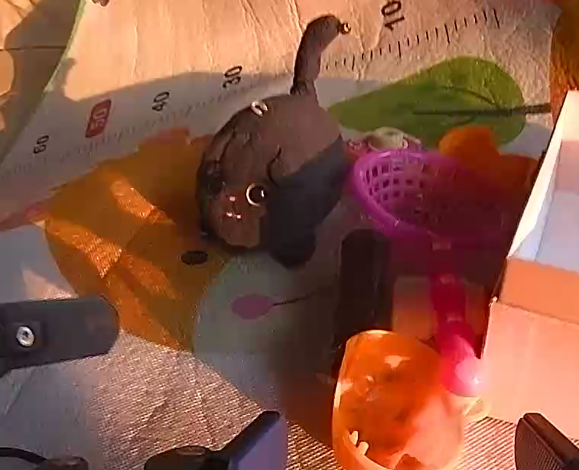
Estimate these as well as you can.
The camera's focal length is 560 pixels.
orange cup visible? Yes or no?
yes
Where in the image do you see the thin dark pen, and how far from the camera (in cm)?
not in frame
